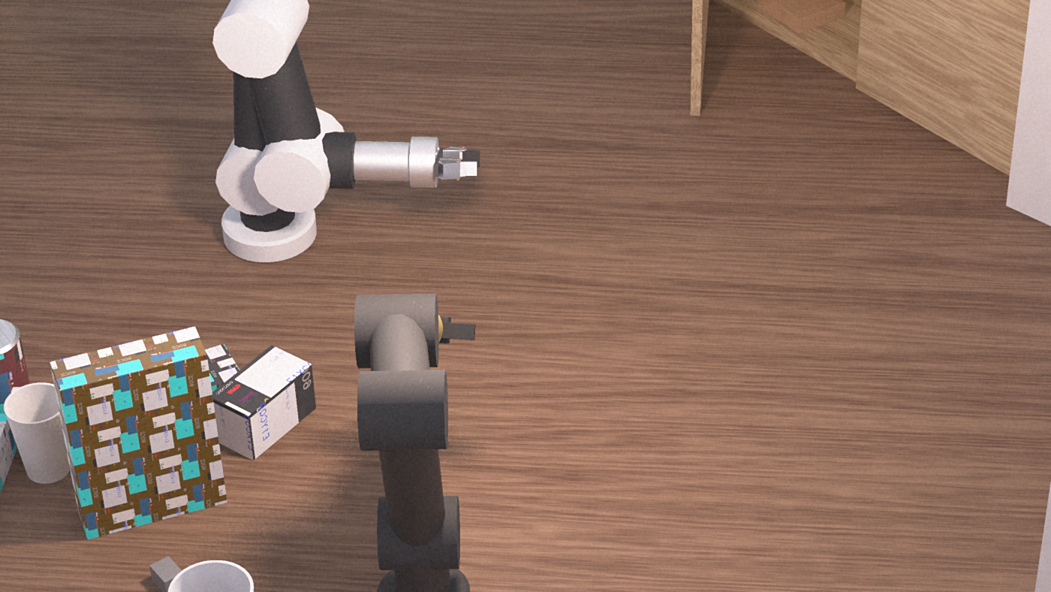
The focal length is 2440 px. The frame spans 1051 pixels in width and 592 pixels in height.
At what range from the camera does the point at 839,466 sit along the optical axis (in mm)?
2963

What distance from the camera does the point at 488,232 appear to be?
335.4cm

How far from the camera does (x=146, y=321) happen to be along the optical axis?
3219mm

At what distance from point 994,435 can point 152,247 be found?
45.93 inches

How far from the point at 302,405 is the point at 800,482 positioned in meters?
0.625

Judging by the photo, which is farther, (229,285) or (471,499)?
(229,285)

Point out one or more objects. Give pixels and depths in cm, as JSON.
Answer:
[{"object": "cup", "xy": [38, 431], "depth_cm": 291.1}, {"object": "block", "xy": [164, 572], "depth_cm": 281.6}]

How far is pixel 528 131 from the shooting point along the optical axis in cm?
354.4

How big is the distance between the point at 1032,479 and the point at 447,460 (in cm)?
70.8

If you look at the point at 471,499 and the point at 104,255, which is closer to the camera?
the point at 471,499

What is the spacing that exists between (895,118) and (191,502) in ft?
4.052

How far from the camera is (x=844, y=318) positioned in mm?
3186

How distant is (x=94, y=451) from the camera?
9.256ft

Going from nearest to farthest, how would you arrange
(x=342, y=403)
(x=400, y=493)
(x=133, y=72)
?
(x=400, y=493) → (x=342, y=403) → (x=133, y=72)

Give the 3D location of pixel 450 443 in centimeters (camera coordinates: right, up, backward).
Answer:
(-9.3, -18.2, -301.4)

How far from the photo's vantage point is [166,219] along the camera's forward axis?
11.145 ft

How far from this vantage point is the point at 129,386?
278.3cm

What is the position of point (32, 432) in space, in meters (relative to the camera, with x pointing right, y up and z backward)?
(-0.588, -0.162, -2.911)
